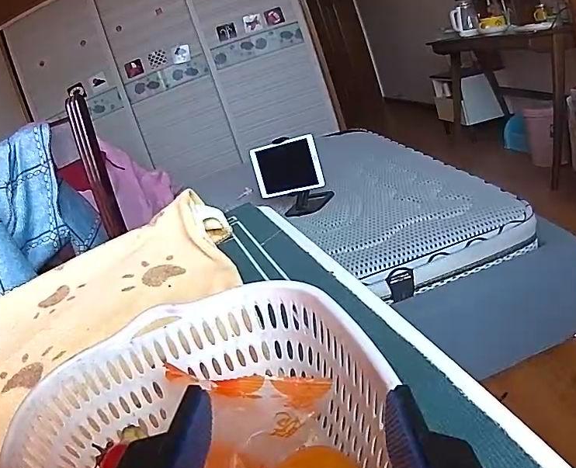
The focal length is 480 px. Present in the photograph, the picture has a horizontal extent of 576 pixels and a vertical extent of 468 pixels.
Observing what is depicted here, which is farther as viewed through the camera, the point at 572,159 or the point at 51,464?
the point at 572,159

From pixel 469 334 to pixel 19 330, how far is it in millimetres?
1000

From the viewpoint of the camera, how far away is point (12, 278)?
0.714m

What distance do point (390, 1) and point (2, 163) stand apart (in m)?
4.236

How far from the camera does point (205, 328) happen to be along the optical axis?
0.797 feet

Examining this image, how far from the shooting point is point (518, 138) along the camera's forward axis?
2615mm

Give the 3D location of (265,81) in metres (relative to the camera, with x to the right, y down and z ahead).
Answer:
(-0.183, -1.225, 3.689)

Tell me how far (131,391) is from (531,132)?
2627mm

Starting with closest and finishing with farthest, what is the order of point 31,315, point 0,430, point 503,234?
point 0,430, point 31,315, point 503,234

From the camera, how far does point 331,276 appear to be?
39.2cm

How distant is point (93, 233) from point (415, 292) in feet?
2.402

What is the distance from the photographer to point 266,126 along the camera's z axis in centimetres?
377.7

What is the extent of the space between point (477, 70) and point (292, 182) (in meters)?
2.171

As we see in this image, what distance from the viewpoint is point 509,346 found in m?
1.130

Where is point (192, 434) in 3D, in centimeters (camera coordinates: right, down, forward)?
(-2.2, 4.4, 9.9)

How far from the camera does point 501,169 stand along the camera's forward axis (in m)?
2.486

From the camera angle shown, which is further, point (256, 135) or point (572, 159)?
point (256, 135)

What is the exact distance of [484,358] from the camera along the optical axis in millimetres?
1135

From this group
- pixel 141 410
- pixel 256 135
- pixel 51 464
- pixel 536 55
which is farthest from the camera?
pixel 256 135

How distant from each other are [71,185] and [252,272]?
615 mm

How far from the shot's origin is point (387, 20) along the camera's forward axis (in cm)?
438.6

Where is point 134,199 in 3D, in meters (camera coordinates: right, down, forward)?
(-0.688, -0.165, 2.076)
